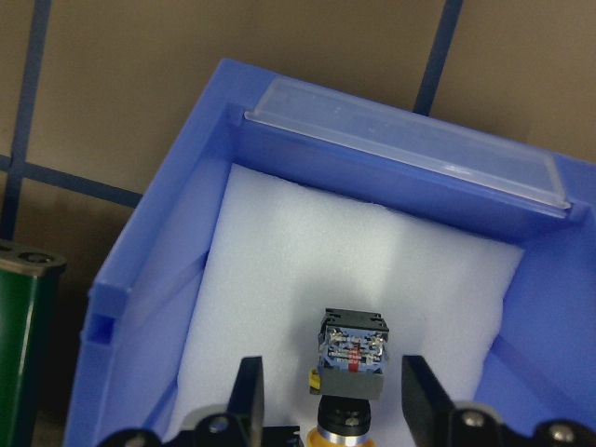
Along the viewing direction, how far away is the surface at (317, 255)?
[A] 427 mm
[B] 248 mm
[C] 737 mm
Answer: B
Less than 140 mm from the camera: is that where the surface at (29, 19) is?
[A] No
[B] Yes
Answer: A
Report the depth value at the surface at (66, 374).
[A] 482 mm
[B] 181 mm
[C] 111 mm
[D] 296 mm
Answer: D
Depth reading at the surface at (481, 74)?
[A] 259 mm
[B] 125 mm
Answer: A
